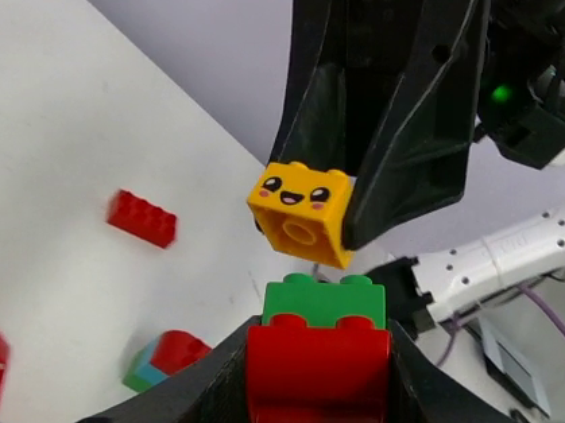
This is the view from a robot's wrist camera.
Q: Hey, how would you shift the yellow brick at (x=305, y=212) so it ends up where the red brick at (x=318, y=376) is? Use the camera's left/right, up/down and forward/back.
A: right: 0.3 inches / down: 1.6 inches / back: 2.3 inches
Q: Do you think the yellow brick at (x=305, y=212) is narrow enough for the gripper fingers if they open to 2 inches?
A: yes
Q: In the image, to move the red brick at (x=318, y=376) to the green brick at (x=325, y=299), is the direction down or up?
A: up
